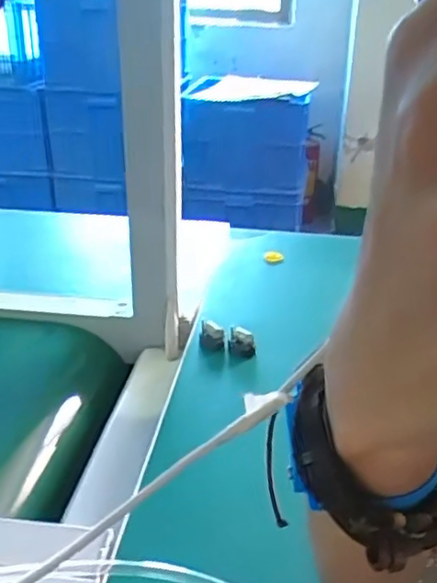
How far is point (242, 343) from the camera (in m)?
0.617
